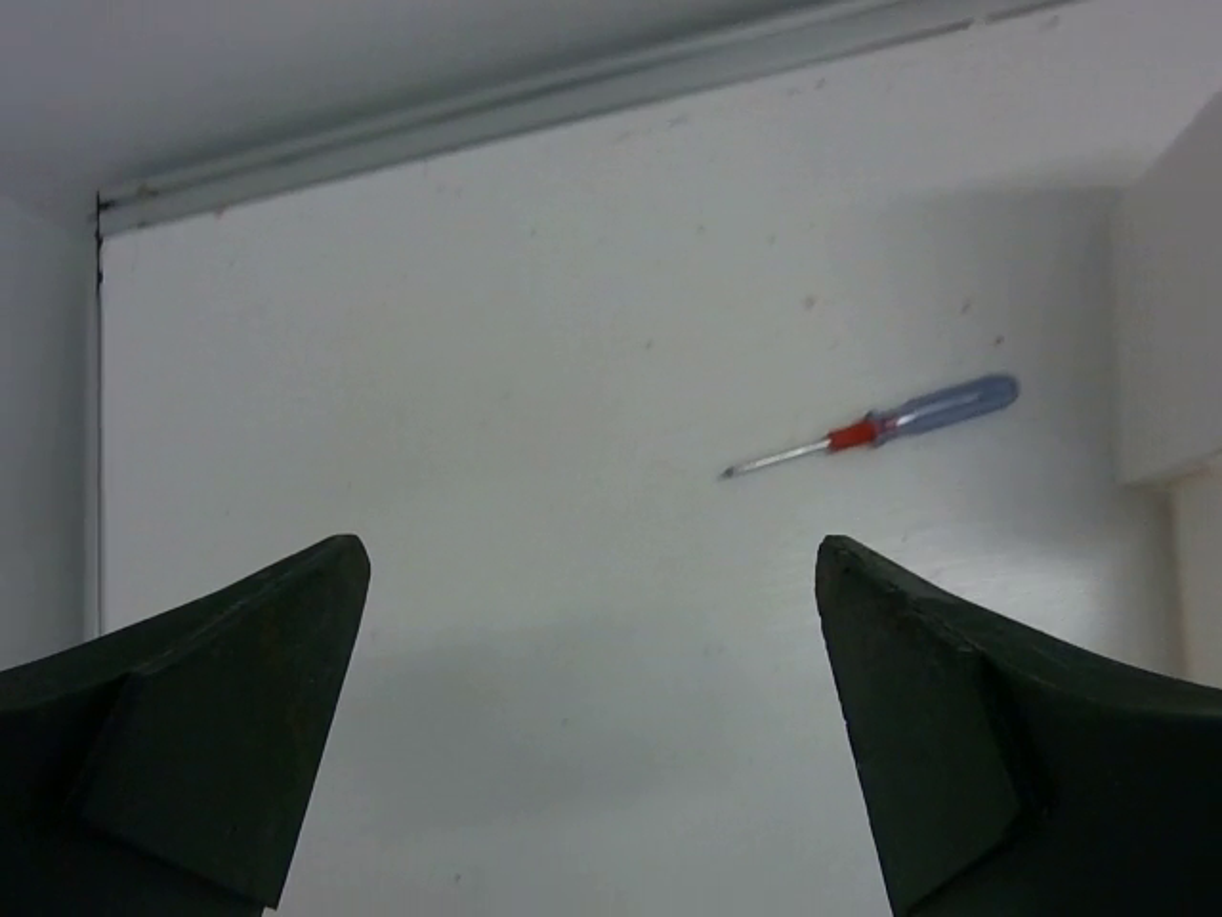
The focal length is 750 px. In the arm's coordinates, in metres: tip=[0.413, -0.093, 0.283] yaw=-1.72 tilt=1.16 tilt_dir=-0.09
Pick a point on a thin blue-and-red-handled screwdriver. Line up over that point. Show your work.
Thin blue-and-red-handled screwdriver: pixel (940, 409)
Spot straight below the gripper: (676, 629)
Error right in the picture ~ 0.146 m
Error up in the picture ~ 0.113 m
Picture right, in the arm's axes = (cos(yaw), sin(yaw)) = (cos(-1.72), sin(-1.72)) = (-0.149, -0.989)
Picture up, in the arm's axes = (-sin(yaw), cos(yaw)) = (0.989, -0.149)
Move = error right * picture right + error up * picture up = 0.146 * (-0.149, -0.989) + 0.113 * (0.989, -0.149) = (0.090, -0.161) m
Goal = tip + move = (0.413, -0.093) + (0.090, -0.161) = (0.503, -0.254) m
Length of the move = sqrt(0.090**2 + (-0.161)**2) = 0.184 m
Lined up before the move (within 0.02 m)? 0.184 >= 0.02, so no
